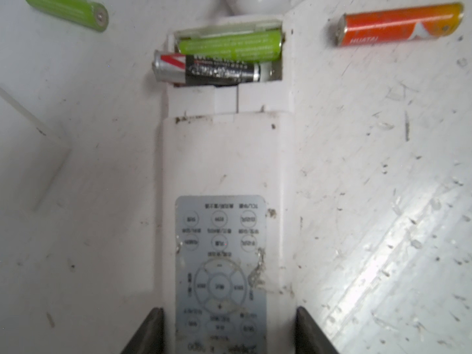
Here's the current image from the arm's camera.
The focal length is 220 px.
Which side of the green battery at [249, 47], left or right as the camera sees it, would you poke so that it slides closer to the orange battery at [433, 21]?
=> left
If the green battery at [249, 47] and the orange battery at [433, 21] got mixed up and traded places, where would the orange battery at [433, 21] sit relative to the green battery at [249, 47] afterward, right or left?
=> left
